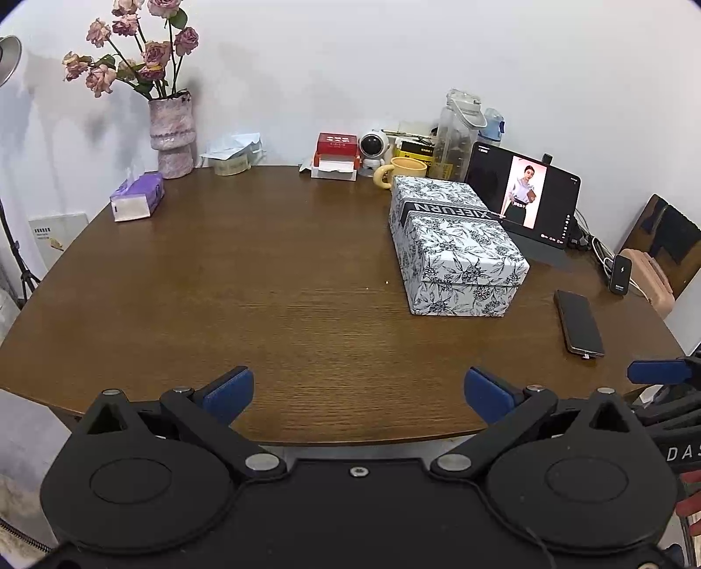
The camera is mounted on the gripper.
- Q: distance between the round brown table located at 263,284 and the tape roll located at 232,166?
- I'd say 0.487 m.
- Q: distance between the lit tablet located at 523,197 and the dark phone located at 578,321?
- I'd say 0.347 m.
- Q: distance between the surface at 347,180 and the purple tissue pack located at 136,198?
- I'd say 0.519 m.
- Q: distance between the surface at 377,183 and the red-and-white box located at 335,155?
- I'd say 0.138 m.
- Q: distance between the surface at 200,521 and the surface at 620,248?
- I'd say 1.654 m.
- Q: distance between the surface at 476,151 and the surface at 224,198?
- I'd say 0.597 m.
